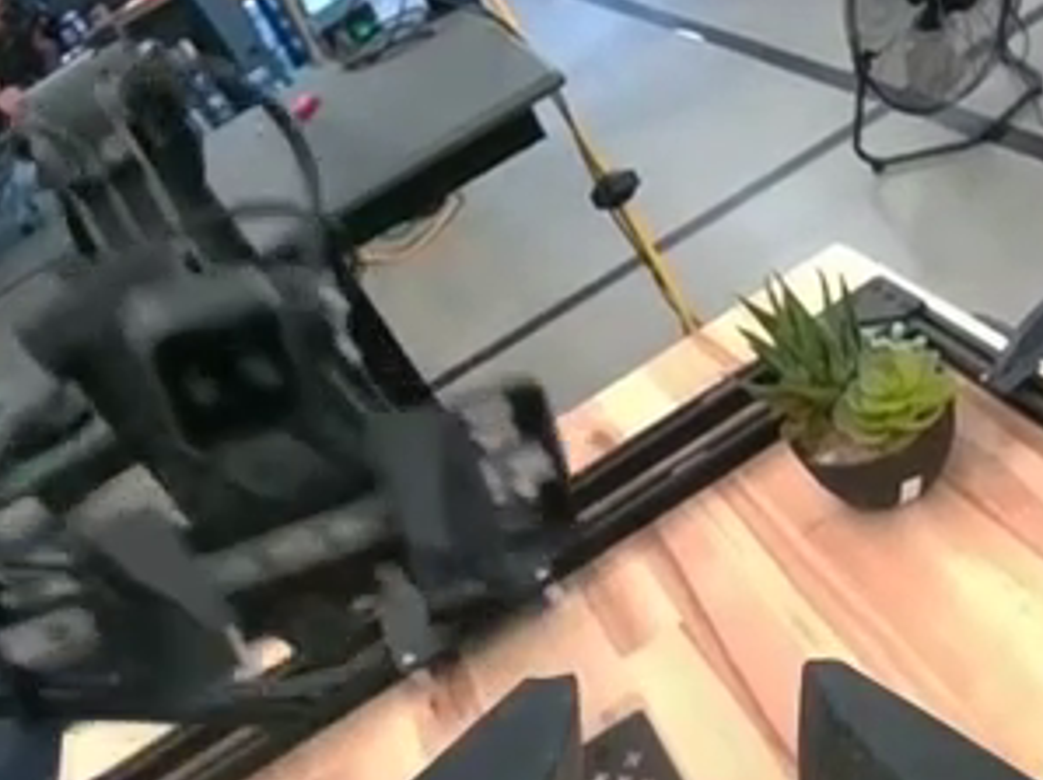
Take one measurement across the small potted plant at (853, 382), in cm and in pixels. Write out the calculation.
True size: about 9.4 cm
Edges: (785, 434), (911, 339)
Size in the image = sqrt((911 - 785)^2 + (434 - 339)^2) = 158 px
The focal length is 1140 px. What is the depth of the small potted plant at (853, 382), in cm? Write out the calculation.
Depth = focal length * true size / size in the image = 1140 * 9.4 / 158 = 67.8 cm
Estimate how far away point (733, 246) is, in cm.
288.2
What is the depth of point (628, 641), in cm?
72.3
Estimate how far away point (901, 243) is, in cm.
254.5
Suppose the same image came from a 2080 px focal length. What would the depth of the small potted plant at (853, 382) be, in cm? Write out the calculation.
Depth = focal length * true size / size in the image = 2080 * 9.4 / 158 = 123.7 cm
